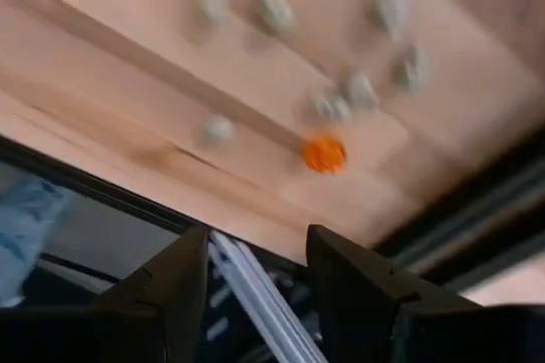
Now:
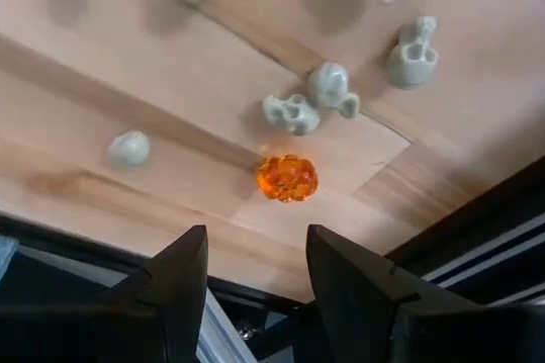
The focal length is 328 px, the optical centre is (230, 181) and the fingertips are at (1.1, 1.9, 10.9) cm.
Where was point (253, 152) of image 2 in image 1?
[303, 136]
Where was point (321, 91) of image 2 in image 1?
[353, 92]
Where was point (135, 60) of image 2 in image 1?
[234, 69]
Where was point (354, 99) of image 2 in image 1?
[374, 100]
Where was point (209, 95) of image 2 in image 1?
[277, 94]
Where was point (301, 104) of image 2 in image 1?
[340, 101]
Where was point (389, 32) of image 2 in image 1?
[397, 55]
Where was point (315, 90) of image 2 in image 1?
[348, 92]
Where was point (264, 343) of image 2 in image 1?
[298, 307]
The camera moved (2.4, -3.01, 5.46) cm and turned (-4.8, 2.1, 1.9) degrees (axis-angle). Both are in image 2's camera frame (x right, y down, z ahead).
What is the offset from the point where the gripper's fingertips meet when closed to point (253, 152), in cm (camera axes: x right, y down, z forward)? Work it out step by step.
Match in image 1: (303, 136)
Lens distortion: small
Without the rotation = (303, 136) rotated by (4.8, -2.1, -1.9) degrees = (290, 106)
Disparity in y = 106 - 152 = -46 px
Pixels from centre = 106 - 181 = -75 px
Depth = (focal length * move down - pixels from centre * move ahead) / disparity = (328 * (-3.01) - (-75) * 5.46) / (-46) = (-987.28 - (-409.5)) / (-46) = -577.78 / (-46) = 12.6 cm
Right of the camera = (x - centre x) * depth / focal length = (253 - 230) * 12.6 / 328 = 0.9 cm
Down from the camera = (y - centre y) * depth / focal length = (152 - 181) * 12.6 / 328 = -1.1 cm
From the fingertips = (right, down, depth) - fingertips = (0.9, -1.1, 12.6) - (1.1, 1.9, 10.9) = (-0.2, -3.0, 1.7) cm
Between the fingers? no
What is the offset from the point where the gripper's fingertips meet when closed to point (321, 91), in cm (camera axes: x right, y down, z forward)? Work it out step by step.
Match in image 1: (353, 92)
Lens distortion: small
Without the rotation = (353, 92) rotated by (4.8, -2.1, -1.9) degrees = (339, 59)
Disparity in y = 59 - 91 = -32 px
Pixels from centre = 59 - 181 = -122 px
Depth = (focal length * move down - pixels from centre * move ahead) / disparity = (328 * (-3.01) - (-122) * 5.46) / (-32) = (-987.28 - (-666.12)) / (-32) = -321.16 / (-32) = 10.0 cm
Right of the camera = (x - centre x) * depth / focal length = (321 - 230) * 10.0 / 328 = 2.8 cm
Down from the camera = (y - centre y) * depth / focal length = (91 - 181) * 10.0 / 328 = -2.7 cm
From the fingertips = (right, down, depth) - fingertips = (2.8, -2.7, 10.0) - (1.1, 1.9, 10.9) = (1.7, -4.6, -0.9) cm
Between the fingers? no
